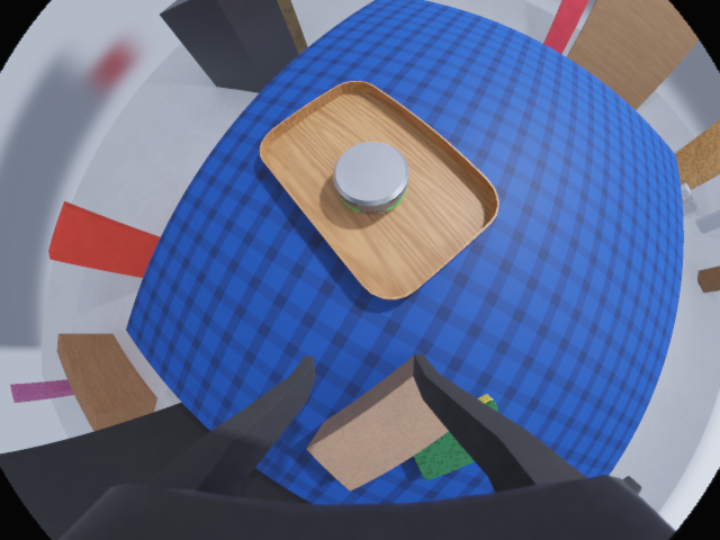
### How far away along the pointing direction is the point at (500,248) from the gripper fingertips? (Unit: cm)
16.3 cm.

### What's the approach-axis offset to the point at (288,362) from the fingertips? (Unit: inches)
6.4 in.

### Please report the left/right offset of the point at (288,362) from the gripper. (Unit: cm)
8.8 cm to the left.

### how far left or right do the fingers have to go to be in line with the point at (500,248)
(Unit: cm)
16.3 cm to the right.

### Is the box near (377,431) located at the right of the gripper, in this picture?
Yes.

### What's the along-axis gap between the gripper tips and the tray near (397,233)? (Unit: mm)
177 mm.

